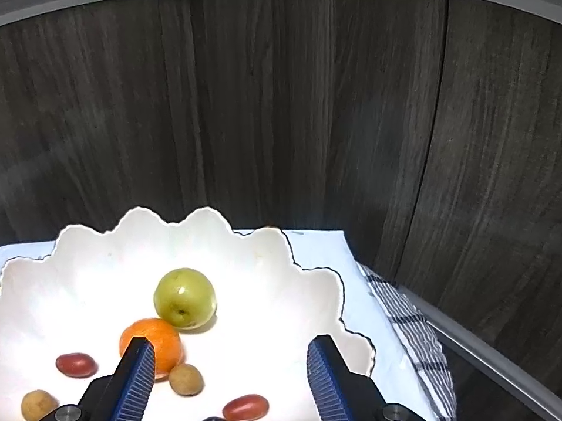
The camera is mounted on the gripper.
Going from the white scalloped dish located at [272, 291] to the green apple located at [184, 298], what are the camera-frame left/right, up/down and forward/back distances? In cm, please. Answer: Left 6.5 centimetres, down 0.4 centimetres, back 1.2 centimetres
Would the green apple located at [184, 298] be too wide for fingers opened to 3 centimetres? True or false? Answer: True
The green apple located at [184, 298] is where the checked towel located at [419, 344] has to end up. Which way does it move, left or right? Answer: Left
